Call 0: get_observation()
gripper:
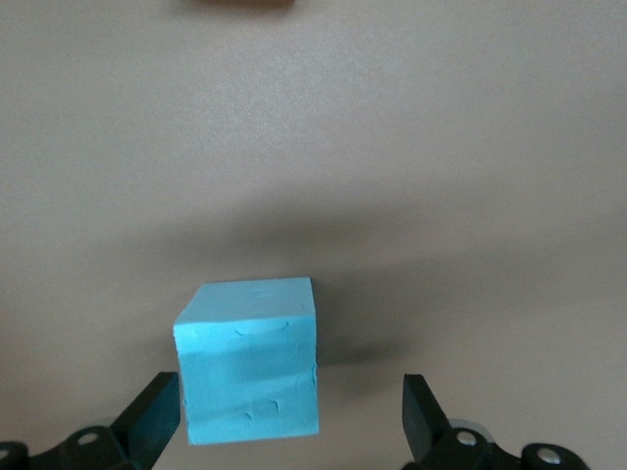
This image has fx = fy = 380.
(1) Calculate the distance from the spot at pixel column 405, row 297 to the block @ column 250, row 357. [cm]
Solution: 10.5 cm
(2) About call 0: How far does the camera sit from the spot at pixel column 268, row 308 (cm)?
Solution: 17.6 cm
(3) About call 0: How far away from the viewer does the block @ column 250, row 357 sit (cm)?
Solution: 16.5 cm
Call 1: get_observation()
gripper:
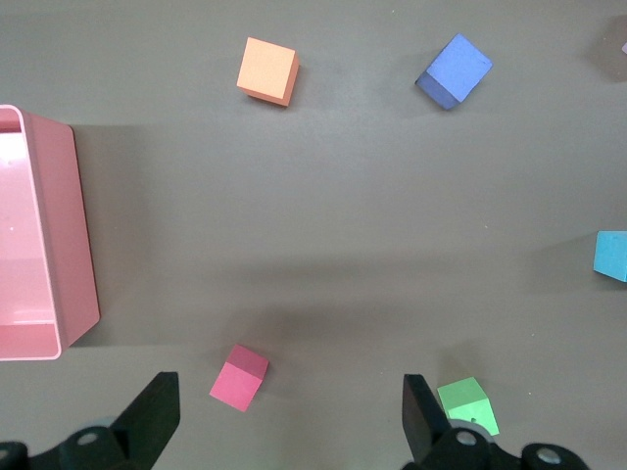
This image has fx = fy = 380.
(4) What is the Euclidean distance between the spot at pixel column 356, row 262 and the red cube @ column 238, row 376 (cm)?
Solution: 23.6 cm
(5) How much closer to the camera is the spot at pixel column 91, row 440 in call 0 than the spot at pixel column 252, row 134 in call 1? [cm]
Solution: 43.7 cm
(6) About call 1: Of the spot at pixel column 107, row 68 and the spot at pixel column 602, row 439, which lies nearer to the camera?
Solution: the spot at pixel column 107, row 68
